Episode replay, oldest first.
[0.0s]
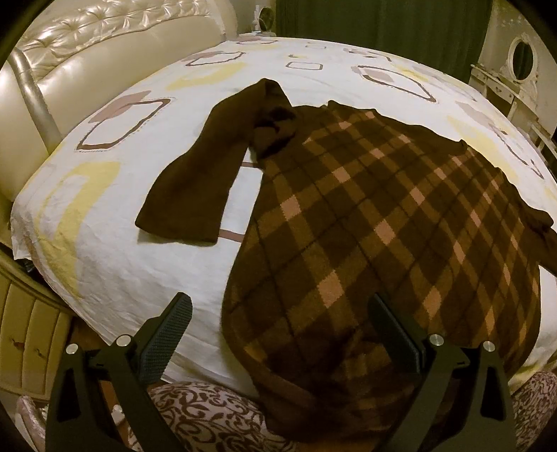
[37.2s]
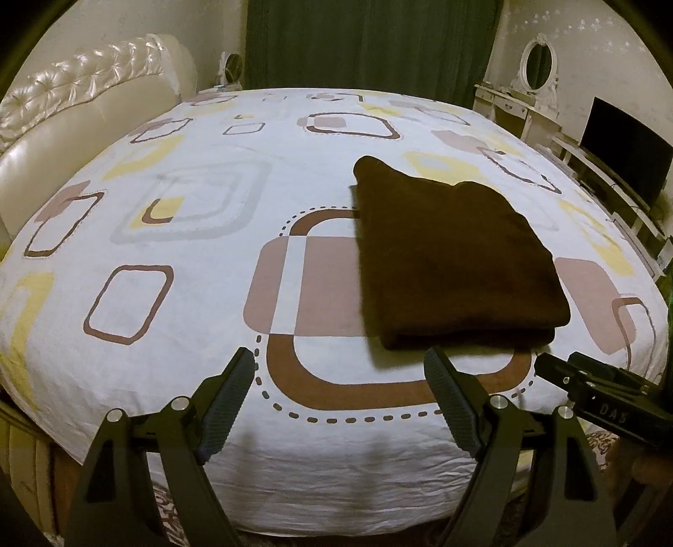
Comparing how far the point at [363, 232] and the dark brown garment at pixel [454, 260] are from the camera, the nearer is the dark brown garment at pixel [454, 260].
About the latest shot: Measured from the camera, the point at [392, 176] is thirty-one centimetres away.
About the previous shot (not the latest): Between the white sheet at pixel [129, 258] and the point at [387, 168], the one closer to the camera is the white sheet at pixel [129, 258].
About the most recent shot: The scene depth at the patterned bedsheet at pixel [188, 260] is twenty-three centimetres.
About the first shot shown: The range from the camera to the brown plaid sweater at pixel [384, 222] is sixteen centimetres.
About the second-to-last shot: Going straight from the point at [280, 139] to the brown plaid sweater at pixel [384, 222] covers fourteen centimetres.
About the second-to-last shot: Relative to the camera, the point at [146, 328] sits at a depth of seven centimetres.
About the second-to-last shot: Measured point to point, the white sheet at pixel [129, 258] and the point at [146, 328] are thirteen centimetres apart.
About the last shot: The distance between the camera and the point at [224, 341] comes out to eighteen centimetres.
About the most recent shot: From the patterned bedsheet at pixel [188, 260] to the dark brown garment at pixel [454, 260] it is twenty-six centimetres.
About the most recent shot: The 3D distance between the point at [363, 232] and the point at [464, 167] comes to thirty-seven centimetres.
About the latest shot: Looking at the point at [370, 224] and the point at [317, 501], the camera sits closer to the point at [317, 501].
